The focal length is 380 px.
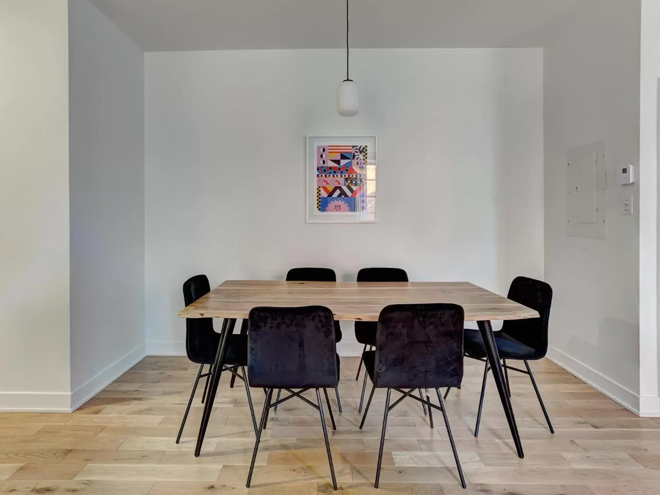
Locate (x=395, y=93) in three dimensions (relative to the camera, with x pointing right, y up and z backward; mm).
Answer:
(613, 1451, -3567)

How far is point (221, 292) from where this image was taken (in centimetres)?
243

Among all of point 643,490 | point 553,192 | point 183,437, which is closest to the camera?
point 643,490

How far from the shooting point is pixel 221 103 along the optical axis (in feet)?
11.6

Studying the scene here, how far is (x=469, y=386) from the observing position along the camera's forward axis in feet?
9.63

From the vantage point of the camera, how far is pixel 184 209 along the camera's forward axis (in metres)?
3.56

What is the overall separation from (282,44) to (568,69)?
2.48 m

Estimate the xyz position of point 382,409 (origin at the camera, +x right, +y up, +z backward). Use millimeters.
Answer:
(348, -1084, -2532)

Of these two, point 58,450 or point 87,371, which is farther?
point 87,371

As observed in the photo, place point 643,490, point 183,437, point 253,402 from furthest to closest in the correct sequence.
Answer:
point 253,402
point 183,437
point 643,490

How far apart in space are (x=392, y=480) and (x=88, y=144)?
2896 mm

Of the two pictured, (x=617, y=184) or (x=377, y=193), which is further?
(x=377, y=193)

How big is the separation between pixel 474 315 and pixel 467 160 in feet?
7.07

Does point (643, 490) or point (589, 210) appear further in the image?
point (589, 210)

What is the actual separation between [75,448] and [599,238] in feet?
12.1

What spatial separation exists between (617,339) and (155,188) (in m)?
3.97

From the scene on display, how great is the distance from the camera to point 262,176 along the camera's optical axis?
3.57 m

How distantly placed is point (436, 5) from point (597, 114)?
146 cm

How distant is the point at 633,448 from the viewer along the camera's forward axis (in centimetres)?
211

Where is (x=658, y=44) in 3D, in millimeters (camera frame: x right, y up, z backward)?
(2084, 1292, -2446)

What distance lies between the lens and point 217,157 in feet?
11.6

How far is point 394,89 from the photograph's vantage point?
11.7 ft

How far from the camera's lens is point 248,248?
3590mm
